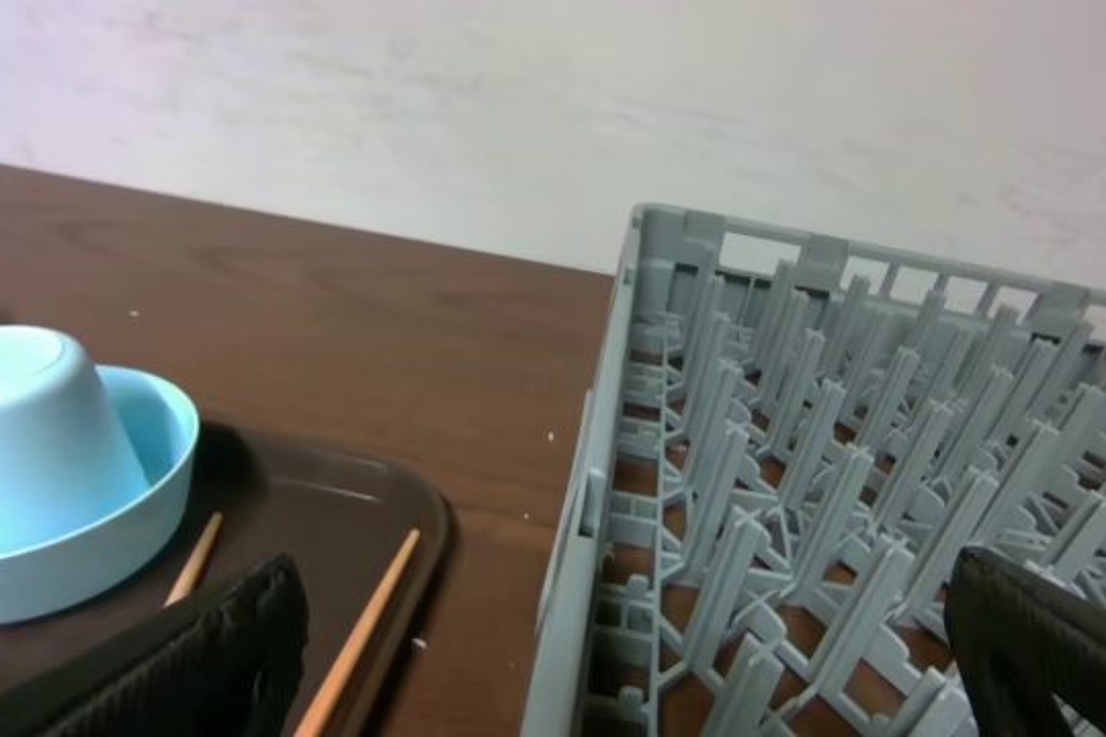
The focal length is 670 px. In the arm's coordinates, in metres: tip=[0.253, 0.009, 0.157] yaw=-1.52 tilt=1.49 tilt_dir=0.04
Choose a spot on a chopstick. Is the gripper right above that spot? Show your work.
Chopstick: pixel (322, 705)
Where the gripper would land: below the image
Gap right in the image ≈ -0.082 m
Gap up in the image ≈ 0.078 m
Image right, in the arm's axes = (cos(yaw), sin(yaw)) = (cos(-1.52), sin(-1.52)) = (0.051, -0.999)
Image up, in the arm's axes = (-sin(yaw), cos(yaw)) = (0.999, 0.051)
Move = gap right × image right + gap up × image up = -0.082 × (0.051, -0.999) + 0.078 × (0.999, 0.051) = (0.074, 0.086) m
Goal = tip + move = (0.253, 0.009) + (0.074, 0.086) = (0.327, 0.095) m
Distance to move = √(0.074² + 0.086²) = 0.113 m
Lined up (within 0.02 m)? 0.113 ≥ 0.02, so no
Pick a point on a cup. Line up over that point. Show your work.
Cup: pixel (50, 461)
Where the gripper would land: below the image
Gap right in the image ≈ -0.189 m
Gap up in the image ≈ 0.120 m
Image right, in the arm's axes = (cos(yaw), sin(yaw)) = (cos(-1.52), sin(-1.52)) = (0.051, -0.999)
Image up, in the arm's axes = (-sin(yaw), cos(yaw)) = (0.999, 0.051)
Move = gap right × image right + gap up × image up = -0.189 × (0.051, -0.999) + 0.120 × (0.999, 0.051) = (0.110, 0.195) m
Goal = tip + move = (0.253, 0.009) + (0.110, 0.195) = (0.363, 0.204) m
Distance to move = √(0.110² + 0.195²) = 0.224 m
Lined up to begin with (within 0.02 m)? 0.224 ≥ 0.02, so no
